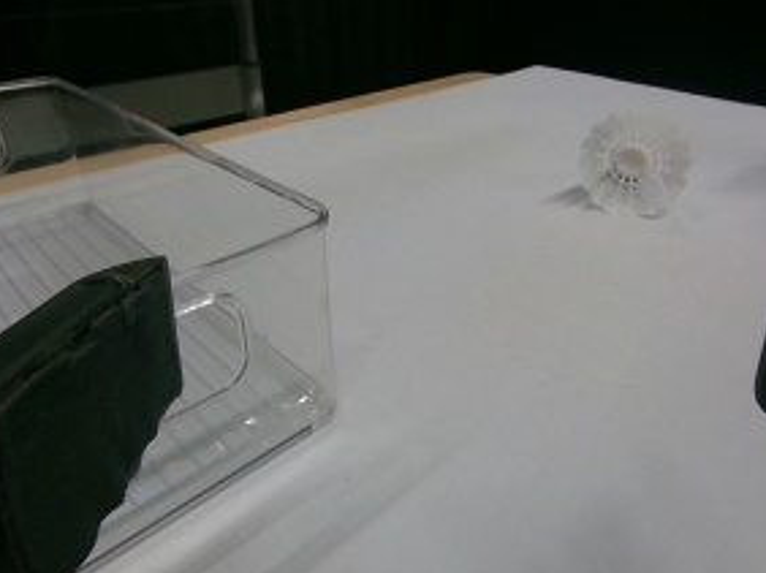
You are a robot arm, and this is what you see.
From where the picture was taken, the white plastic shuttlecock is about 0.362 meters away.
In the real scene, the white plastic shuttlecock at [634, 148] and the box at [14, 186] are separated by 0.382 meters, point to point.
Measured across, the white plastic shuttlecock comes to 0.062 meters.
